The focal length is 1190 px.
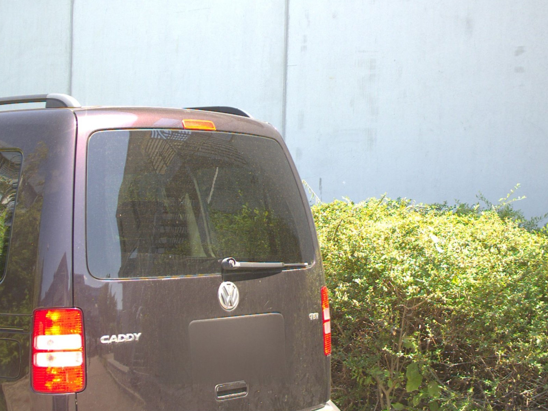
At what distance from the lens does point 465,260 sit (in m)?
5.80

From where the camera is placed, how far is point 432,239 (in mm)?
6179

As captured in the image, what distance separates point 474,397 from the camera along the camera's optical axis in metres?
5.89

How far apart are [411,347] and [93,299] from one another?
2069 mm

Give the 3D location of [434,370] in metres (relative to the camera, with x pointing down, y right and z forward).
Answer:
(0.78, 0.76, 5.64)

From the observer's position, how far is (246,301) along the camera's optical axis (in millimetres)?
4662

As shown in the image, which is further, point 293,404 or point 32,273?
point 293,404

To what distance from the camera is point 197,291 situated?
457 cm

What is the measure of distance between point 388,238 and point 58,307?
7.93 feet

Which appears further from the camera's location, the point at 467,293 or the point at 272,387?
the point at 467,293

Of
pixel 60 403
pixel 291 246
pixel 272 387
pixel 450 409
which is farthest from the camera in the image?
pixel 450 409

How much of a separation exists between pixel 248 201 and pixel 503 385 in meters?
1.73

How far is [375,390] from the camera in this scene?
5.99 metres

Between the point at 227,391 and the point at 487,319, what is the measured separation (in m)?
1.54

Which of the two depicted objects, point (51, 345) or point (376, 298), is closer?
point (51, 345)

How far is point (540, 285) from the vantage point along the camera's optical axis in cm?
559

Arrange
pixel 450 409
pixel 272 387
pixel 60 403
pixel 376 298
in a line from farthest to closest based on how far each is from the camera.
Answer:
pixel 376 298, pixel 450 409, pixel 272 387, pixel 60 403

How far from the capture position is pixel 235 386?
4625mm

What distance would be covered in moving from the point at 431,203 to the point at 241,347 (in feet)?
14.5

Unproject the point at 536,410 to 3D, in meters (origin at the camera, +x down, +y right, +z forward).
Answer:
(0.97, 1.26, 5.72)

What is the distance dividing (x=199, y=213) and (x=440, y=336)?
1.36 meters

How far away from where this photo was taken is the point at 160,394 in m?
4.44

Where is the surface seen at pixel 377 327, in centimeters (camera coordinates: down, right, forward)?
(60, 52, 592)
